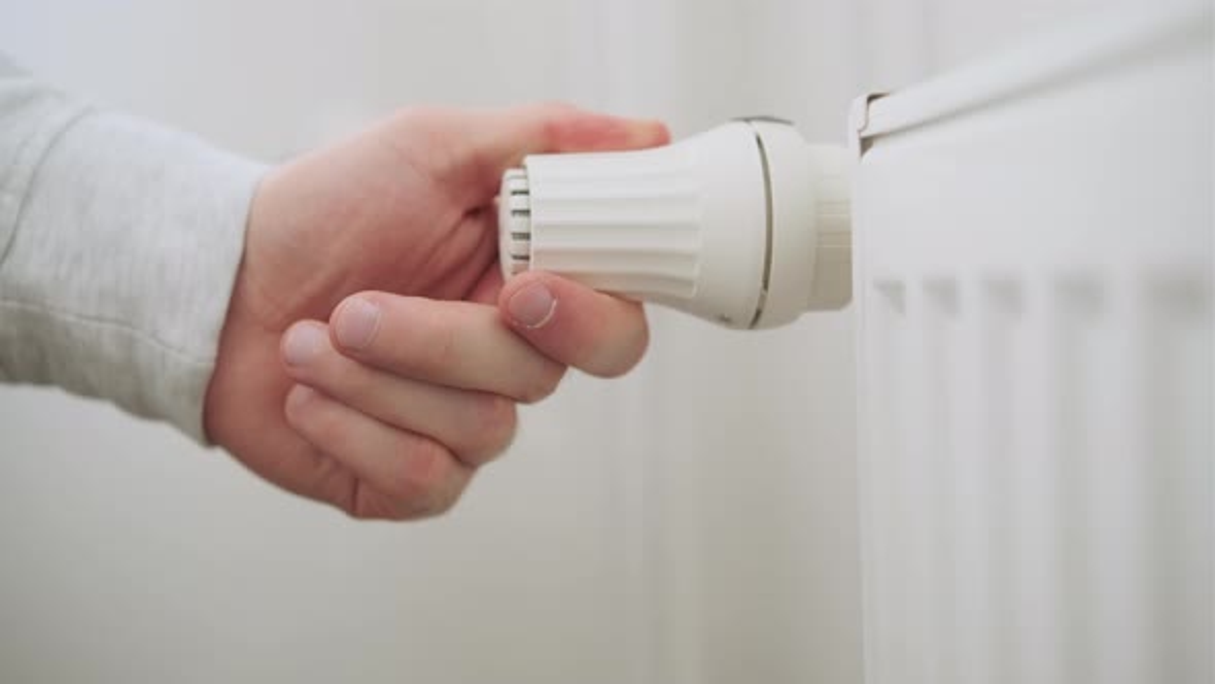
From where this photo was taken, how far away is the point at (402, 324) in meters? Round it.
=> ~0.34 meters
Of the point at (997, 287) and the ribbed knob grip, which has the smaller depth?
=> the point at (997, 287)
What's the camera's distance to the point at (1170, 198) in meters? Round it.
=> ~0.20 meters
Tell me the distance from the viewpoint to the point at (970, 159). [meters] Round it.
=> ~0.23 meters
